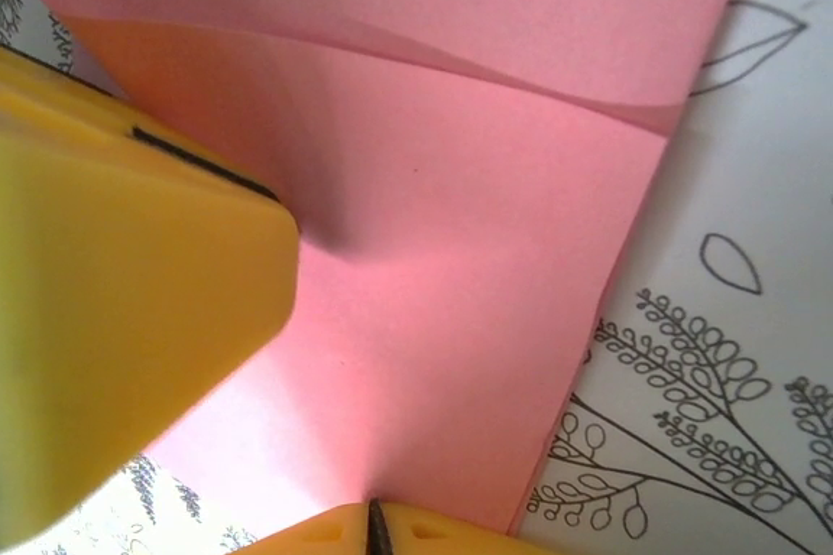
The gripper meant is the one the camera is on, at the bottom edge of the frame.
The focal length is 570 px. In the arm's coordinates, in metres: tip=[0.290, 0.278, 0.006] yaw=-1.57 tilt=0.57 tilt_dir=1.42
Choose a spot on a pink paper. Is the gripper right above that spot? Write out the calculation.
Pink paper: pixel (464, 204)
Spot straight below the gripper: (381, 528)
Error right in the image ≈ 0.013 m
Error up in the image ≈ 0.055 m
Image right, in the arm's axes = (cos(yaw), sin(yaw)) = (cos(-1.57), sin(-1.57)) = (0.001, -1.000)
Image up, in the arm's axes = (-sin(yaw), cos(yaw)) = (1.000, 0.001)
Move = error right · image right + error up · image up = 0.013 · (0.001, -1.000) + 0.055 · (1.000, 0.001) = (0.055, -0.013) m
Target = tip + move = (0.290, 0.278) + (0.055, -0.013) = (0.345, 0.265) m
Distance to move = √(0.055² + (-0.013)²) = 0.057 m
Lined up (within 0.02 m)? 0.057 ≥ 0.02, so no
